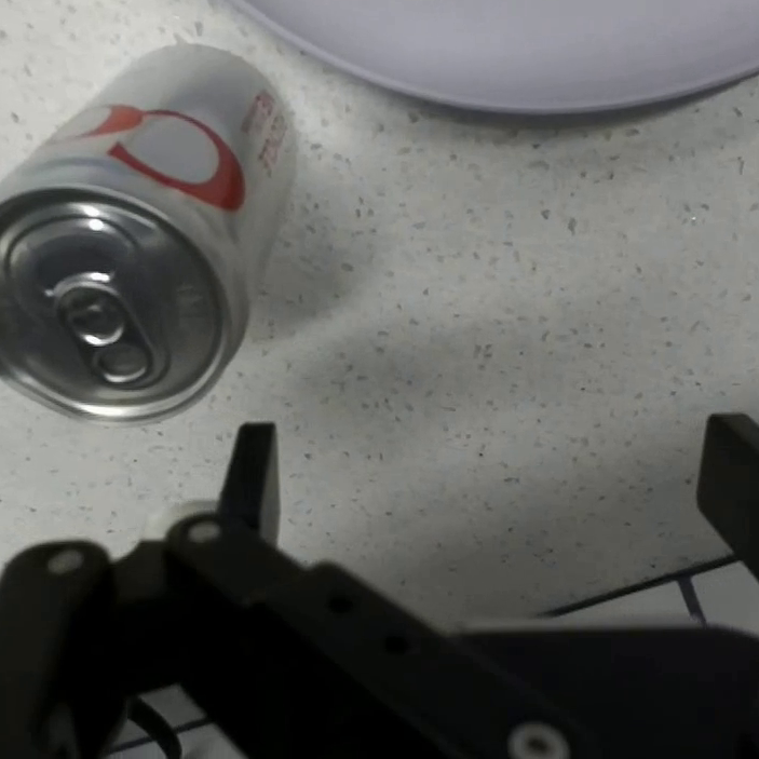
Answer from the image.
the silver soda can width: 48 millimeters
